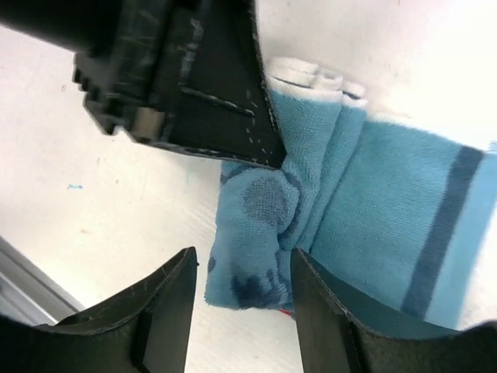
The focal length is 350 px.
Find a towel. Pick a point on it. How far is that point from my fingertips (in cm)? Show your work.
Where the fingertips would meet: pixel (242, 257), depth ≈ 14.9 cm
Towel: pixel (388, 200), depth ≈ 20.0 cm
Ahead = object depth − fingertip depth = 20.0 − 14.9 = 5.1 cm
Right of the fingertips ≈ 8.4 cm
Down from the fingertips ≈ -2.6 cm
Total distance = √(ahead² + right² + down²) = √(5.1² + 8.4² + (-2.6)²) = 10.2 cm
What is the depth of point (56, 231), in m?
0.286
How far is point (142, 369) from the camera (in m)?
0.074
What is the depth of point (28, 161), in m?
0.292
